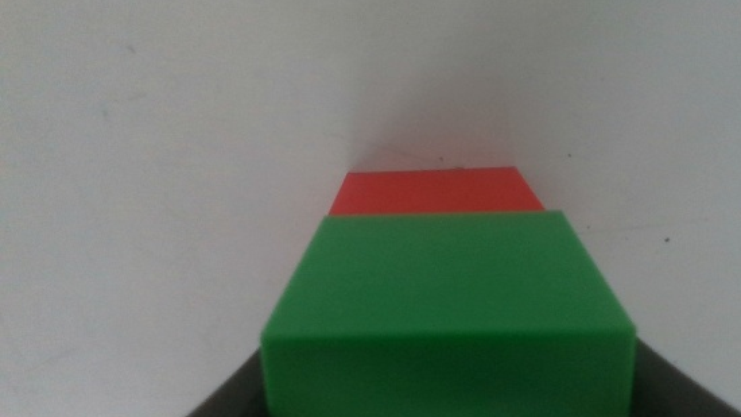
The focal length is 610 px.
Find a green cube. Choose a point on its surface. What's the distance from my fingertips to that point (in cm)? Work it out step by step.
Where the fingertips would meet: at (456, 362), depth ≈ 11.9 cm
Green cube: at (447, 340), depth ≈ 9.0 cm
Forward = object depth - fingertip depth = 9.0 - 11.9 = -2.9 cm
Right of the fingertips ≈ -0.2 cm
Down from the fingertips ≈ -1.0 cm
Distance = √(forward² + right² + down²) = √((-2.9)² + (-0.2)² + (-1.0)²) = 3.1 cm
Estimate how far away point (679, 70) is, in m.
0.163
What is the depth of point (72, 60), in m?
0.158
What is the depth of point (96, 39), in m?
0.157
